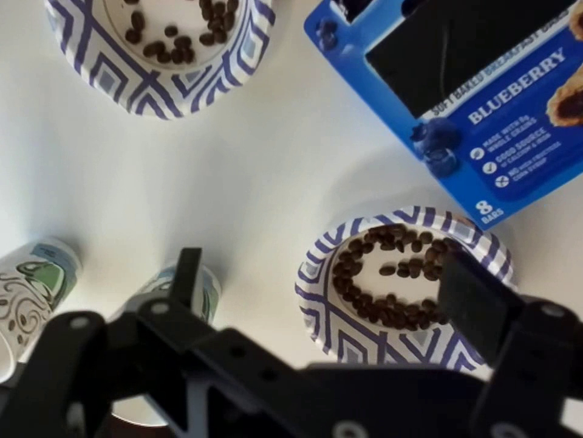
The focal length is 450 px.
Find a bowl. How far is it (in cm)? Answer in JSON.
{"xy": [169, 90], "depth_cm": 30.5}
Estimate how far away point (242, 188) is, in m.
0.339
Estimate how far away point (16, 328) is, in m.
0.332
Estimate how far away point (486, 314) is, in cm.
13.1
